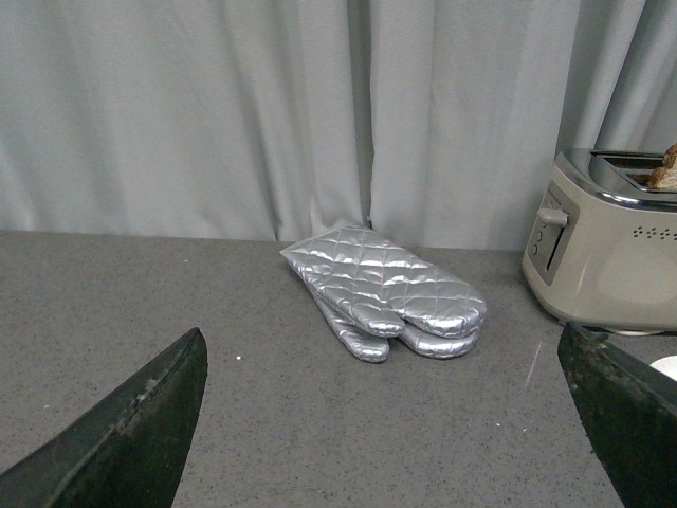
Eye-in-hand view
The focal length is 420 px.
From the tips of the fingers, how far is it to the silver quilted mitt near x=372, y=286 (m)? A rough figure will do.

0.43 m

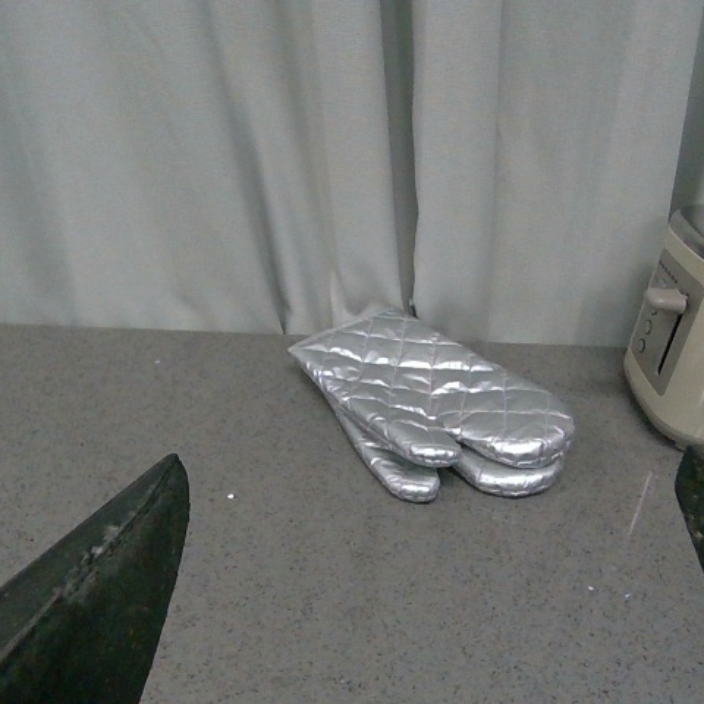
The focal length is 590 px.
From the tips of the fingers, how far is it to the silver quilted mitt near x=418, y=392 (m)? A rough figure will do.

0.44 m

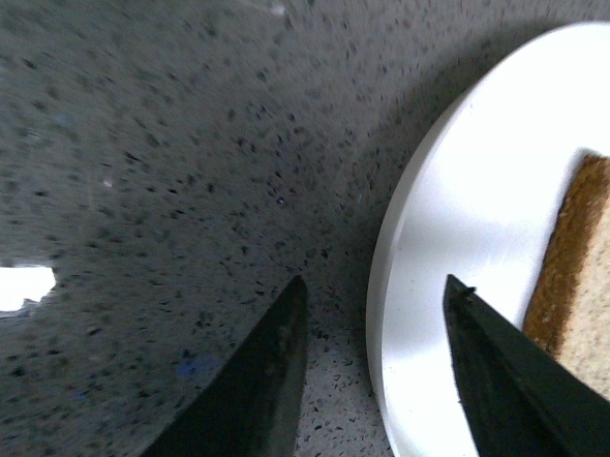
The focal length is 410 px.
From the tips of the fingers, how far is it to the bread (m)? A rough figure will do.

0.09 m

